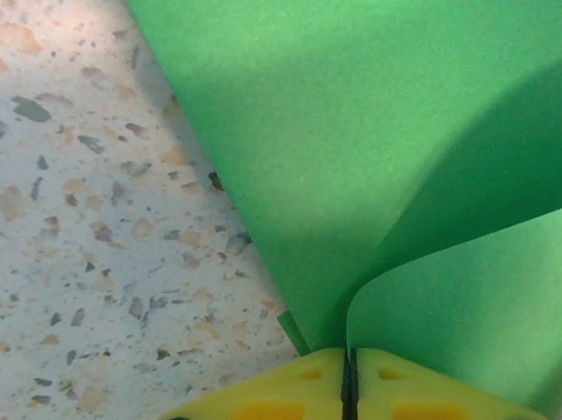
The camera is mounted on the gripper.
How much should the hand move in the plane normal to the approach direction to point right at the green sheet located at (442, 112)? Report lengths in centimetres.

right: 1.8 cm and up: 4.8 cm

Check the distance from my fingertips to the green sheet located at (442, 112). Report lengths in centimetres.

5.5 cm

